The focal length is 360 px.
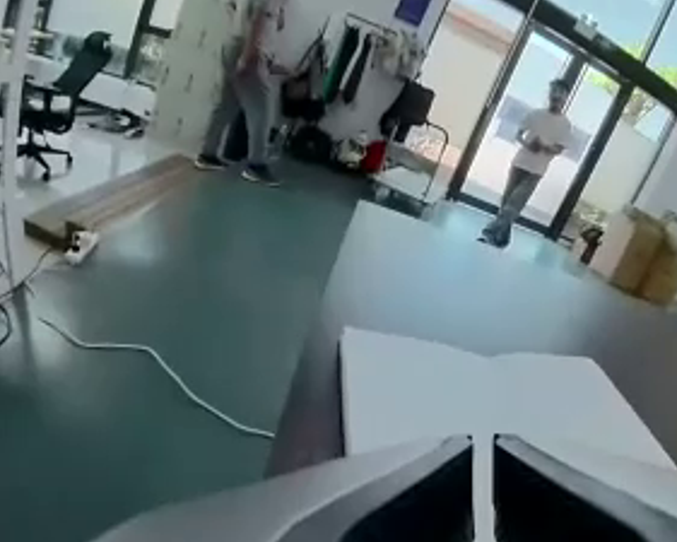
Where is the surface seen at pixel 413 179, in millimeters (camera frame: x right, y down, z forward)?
(768, -1000, 3836)

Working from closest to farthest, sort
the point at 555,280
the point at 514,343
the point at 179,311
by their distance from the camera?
1. the point at 514,343
2. the point at 555,280
3. the point at 179,311

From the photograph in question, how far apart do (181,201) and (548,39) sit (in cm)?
423.0

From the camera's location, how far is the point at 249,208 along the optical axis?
265.9 cm

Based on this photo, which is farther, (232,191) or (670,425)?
(232,191)

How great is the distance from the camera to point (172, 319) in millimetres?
1564

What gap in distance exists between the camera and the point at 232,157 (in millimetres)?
3768

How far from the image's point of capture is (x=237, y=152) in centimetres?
376.6

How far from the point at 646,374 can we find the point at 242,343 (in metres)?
1.437

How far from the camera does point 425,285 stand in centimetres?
49.9

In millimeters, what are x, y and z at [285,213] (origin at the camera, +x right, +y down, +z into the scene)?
(-387, -410, 2724)

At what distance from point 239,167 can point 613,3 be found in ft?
15.486

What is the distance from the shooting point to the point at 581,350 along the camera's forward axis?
1.452ft

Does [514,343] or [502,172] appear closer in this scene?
[514,343]

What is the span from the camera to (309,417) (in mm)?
280

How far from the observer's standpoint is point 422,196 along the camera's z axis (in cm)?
336.0

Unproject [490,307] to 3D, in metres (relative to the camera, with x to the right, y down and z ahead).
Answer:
(0.215, 0.055, 0.493)

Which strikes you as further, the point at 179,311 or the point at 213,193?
the point at 213,193

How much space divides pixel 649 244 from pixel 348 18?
14.179 ft

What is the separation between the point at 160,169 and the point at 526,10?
13.497 ft

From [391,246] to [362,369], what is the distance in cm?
28.8

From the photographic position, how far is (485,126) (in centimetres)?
398.6

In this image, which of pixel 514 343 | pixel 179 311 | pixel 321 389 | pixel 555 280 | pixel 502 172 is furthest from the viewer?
pixel 502 172
